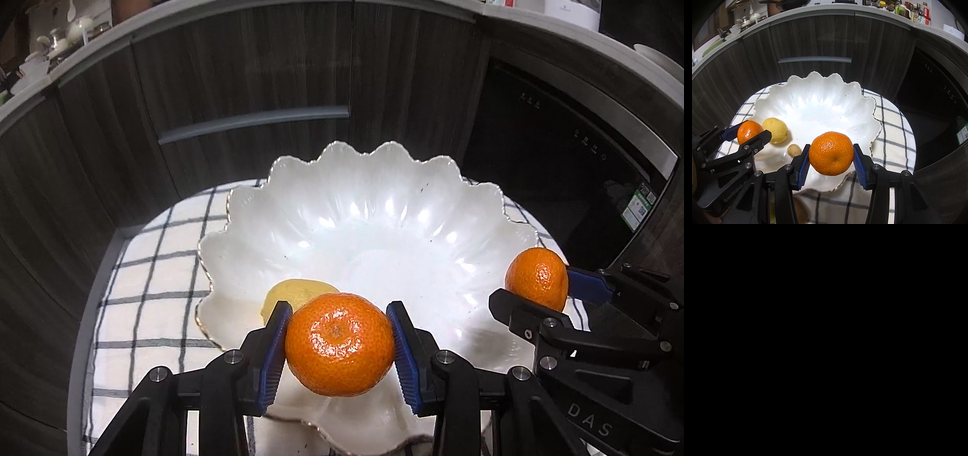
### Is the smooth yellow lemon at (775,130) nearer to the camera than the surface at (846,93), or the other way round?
The smooth yellow lemon at (775,130).

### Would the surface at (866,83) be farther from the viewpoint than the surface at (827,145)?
Yes.

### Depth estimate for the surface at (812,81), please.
Approx. 28.3 cm.

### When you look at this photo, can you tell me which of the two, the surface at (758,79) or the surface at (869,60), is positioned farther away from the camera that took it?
The surface at (758,79).

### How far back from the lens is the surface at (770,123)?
Approx. 19.1 cm.

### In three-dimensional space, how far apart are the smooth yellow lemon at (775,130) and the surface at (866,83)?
Approx. 74.6 cm.

